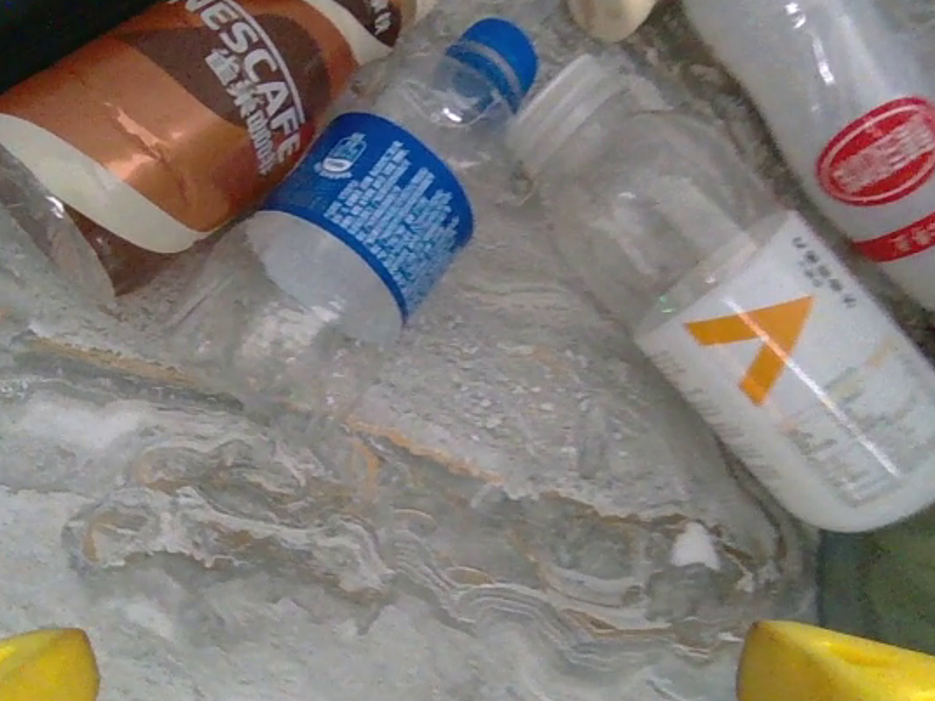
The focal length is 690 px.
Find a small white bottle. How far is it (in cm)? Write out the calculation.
Location: (728, 288)
Endpoints: (549, 88), (921, 508)
Size in the image = sqrt((921 - 549)^2 + (508 - 88)^2) = 561 px
Actual size: about 18.2 cm
Depth = focal length * actual size / size in the image = 690 * 18.2 / 561 = 22.4 cm
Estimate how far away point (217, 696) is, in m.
0.215
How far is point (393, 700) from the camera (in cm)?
23.0
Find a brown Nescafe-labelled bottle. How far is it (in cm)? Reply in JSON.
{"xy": [122, 154], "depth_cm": 16.6}
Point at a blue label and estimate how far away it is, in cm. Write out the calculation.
Location: (370, 183)
Endpoints: (311, 151), (451, 260)
Size in the image = sqrt((451 - 311)^2 + (260 - 151)^2) = 177 px
Actual size: about 5.1 cm
Depth = focal length * actual size / size in the image = 690 * 5.1 / 177 = 19.9 cm
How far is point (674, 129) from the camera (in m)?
0.223
